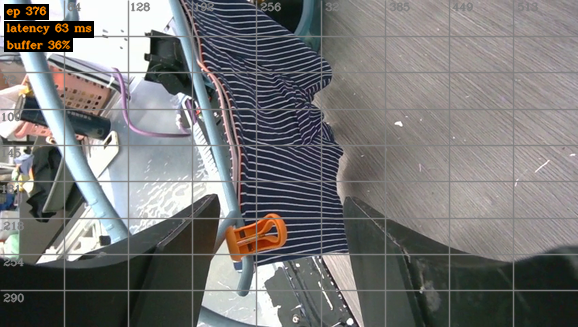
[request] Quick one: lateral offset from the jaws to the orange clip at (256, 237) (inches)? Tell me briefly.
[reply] That's 0.5 inches to the left.
